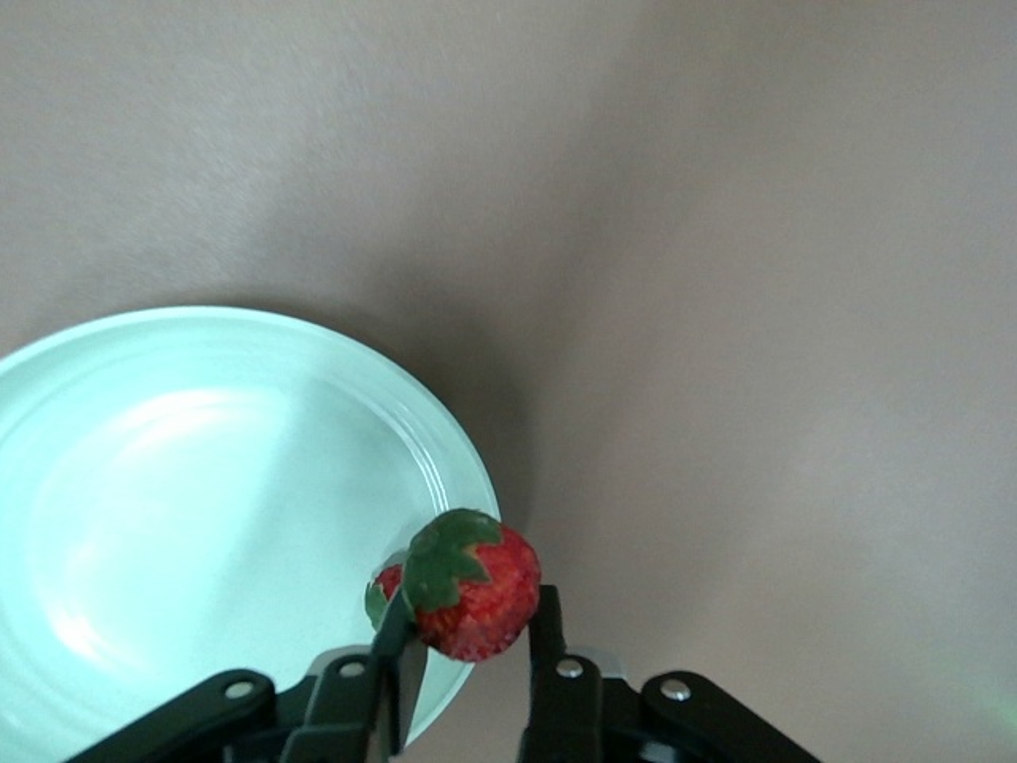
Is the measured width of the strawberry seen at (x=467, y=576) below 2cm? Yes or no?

No

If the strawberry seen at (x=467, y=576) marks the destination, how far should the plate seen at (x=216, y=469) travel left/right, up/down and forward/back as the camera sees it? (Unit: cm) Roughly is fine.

Right: 10cm / down: 1cm / back: 8cm

